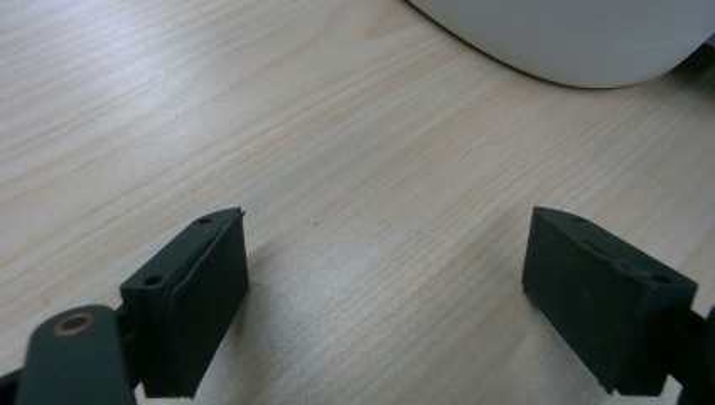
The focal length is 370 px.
[request] what's the real distance point (302, 151) to point (236, 375)
Use millimeters. Number only.
[reply] 73
[request] Which of point (2, 274) and point (130, 135) is at the greater distance from the camera?
[reply] point (130, 135)
[request] I need the actual distance from point (484, 139) to point (2, 274), not the on-screen one. Use millimeters. Number only.
[reply] 158
[request] What's the range from the camera to point (381, 43) in millimeters? Number only.
[reply] 157
[request] Is it point (484, 139) or point (236, 375) that's closer to the camera?
[reply] point (236, 375)
[request] Depth of point (302, 151) from the viewer in millimeters? Number only.
[reply] 129
[request] Tell me how far into the scene point (228, 71) sits, measured from the camera. Use millimeters. Number only.
[reply] 147
[request] How far off is point (381, 43) from point (228, 71) in millimeters? Number only.
[reply] 65
